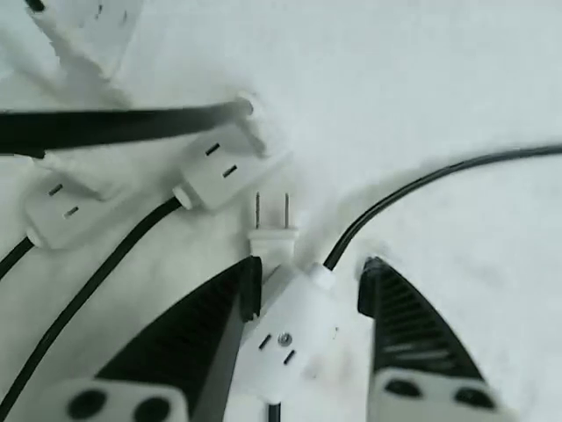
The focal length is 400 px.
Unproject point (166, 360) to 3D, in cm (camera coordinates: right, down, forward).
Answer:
(-2.4, 3.4, 8.7)

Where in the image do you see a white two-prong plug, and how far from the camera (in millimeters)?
(272, 237), 177 millimeters

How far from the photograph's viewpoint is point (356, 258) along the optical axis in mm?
182

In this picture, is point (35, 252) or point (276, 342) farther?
point (35, 252)

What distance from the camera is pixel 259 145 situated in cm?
17.4

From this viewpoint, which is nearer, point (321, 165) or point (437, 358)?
point (437, 358)

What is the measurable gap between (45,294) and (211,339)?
13.4 cm

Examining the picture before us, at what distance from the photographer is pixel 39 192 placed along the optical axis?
0.558 ft

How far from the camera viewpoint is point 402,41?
18.8 cm

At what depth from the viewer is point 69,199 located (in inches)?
6.64

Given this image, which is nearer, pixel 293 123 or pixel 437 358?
pixel 437 358

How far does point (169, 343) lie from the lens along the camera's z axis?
92 mm

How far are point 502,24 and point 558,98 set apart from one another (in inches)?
1.68

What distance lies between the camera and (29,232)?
7.02 inches

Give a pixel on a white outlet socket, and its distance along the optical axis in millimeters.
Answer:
(291, 338), 161 millimeters

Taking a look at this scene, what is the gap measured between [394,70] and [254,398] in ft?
0.537

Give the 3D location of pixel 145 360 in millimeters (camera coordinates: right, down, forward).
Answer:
(-28, 33, 87)

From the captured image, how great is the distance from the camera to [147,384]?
0.260 ft

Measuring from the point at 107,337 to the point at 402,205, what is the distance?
14.9 cm
